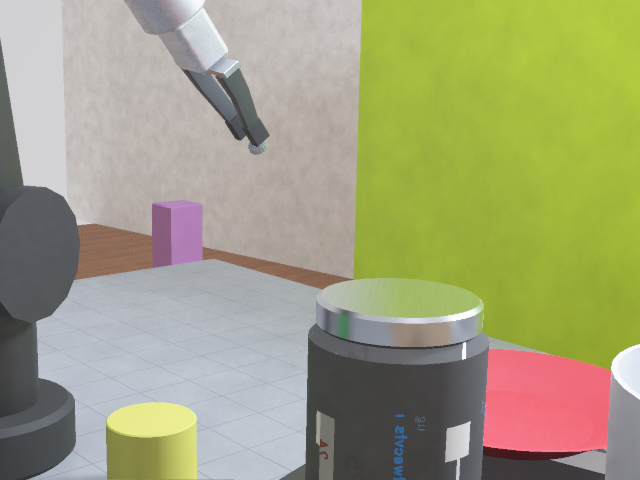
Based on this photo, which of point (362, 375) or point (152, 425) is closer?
point (362, 375)

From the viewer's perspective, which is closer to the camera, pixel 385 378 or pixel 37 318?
pixel 385 378

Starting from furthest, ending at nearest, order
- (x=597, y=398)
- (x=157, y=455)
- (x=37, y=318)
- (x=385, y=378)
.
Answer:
1. (x=597, y=398)
2. (x=37, y=318)
3. (x=157, y=455)
4. (x=385, y=378)

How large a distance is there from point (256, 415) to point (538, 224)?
580mm

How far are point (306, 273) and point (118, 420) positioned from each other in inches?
141.08

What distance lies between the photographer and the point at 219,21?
435.4 cm

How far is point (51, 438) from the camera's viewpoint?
542 millimetres

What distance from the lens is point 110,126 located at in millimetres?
5028

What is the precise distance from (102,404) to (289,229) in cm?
357.3

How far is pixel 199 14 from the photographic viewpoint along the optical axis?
78.7cm

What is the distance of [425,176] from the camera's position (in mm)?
1234

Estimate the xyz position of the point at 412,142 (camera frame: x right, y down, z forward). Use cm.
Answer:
(12.8, -13.5, 124.4)

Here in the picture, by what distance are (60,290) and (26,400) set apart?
0.071 meters

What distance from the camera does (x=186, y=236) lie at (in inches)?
99.70

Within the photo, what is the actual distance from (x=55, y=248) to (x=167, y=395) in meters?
0.180

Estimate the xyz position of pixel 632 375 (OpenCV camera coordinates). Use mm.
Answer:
(174, 76, 502)

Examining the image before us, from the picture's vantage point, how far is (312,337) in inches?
17.15

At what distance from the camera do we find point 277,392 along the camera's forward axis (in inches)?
27.13

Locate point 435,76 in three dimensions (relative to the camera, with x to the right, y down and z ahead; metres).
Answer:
(0.154, -0.218, 1.201)

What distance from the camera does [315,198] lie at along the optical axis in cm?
409.4

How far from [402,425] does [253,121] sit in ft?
1.642

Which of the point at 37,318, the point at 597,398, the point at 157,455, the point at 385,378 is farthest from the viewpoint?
the point at 597,398

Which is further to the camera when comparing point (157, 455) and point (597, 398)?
point (597, 398)
